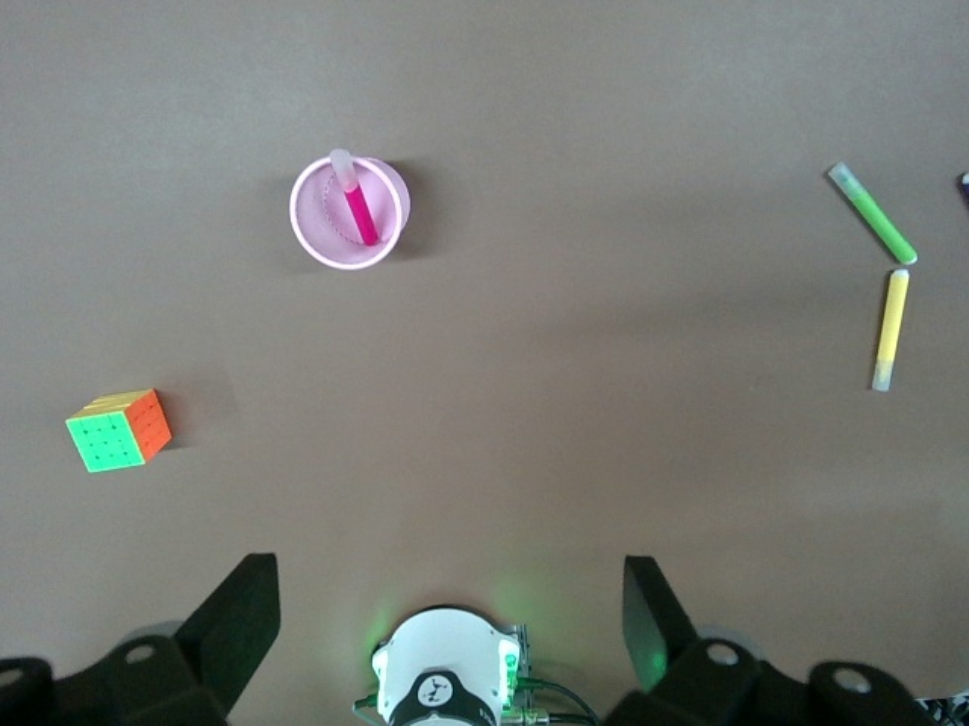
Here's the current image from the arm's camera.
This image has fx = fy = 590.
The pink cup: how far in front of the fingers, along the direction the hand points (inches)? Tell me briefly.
Roughly 15.3 in ahead of the tips.

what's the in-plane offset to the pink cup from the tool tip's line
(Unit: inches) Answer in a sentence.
Shift it 5.7 in to the left and 6.6 in up.

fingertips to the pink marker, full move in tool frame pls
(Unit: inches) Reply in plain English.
Approximately 4.0 in to the left, 7.7 in up and 11.6 in forward.

